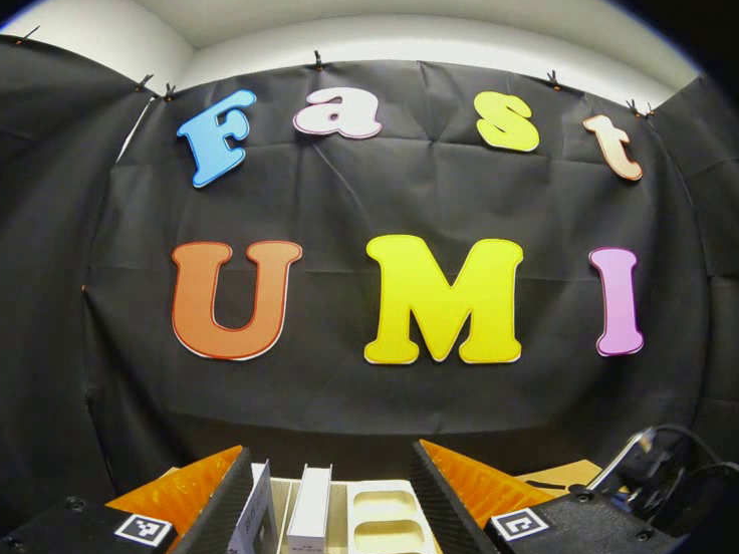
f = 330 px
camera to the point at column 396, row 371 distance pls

61.0 cm

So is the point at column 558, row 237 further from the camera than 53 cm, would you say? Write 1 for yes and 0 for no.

1

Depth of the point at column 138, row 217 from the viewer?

67.8 cm

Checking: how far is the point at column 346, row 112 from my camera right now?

78.8 cm

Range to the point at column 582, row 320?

62.4 cm

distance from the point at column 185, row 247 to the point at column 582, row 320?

96.6 cm

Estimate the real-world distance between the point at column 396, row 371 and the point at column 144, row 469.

71.7 cm

